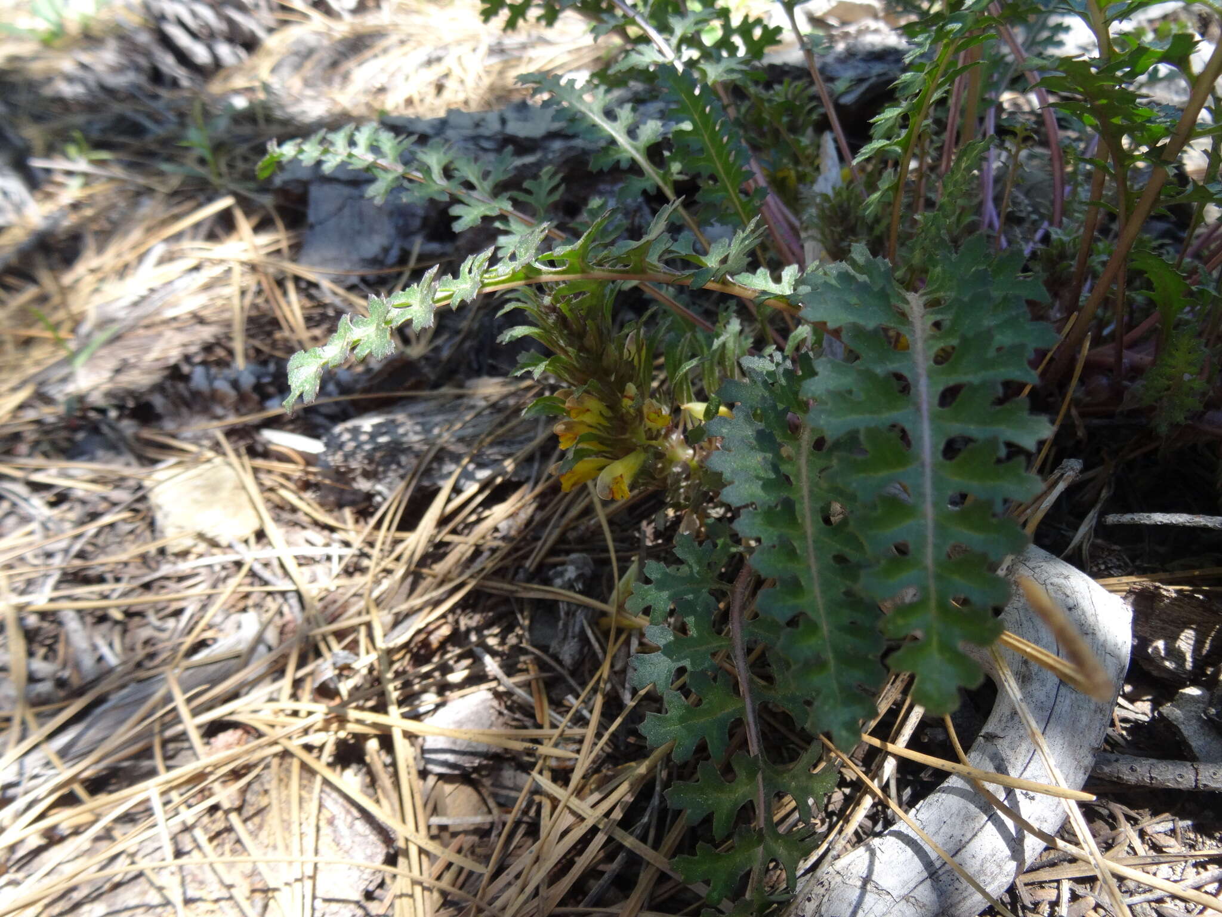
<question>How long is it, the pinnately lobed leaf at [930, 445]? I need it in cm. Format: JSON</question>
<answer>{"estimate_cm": 8.6}</answer>
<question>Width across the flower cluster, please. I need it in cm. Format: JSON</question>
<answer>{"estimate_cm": 4.0}</answer>
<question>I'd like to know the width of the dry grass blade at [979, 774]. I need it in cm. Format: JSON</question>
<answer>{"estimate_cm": 0.2}</answer>
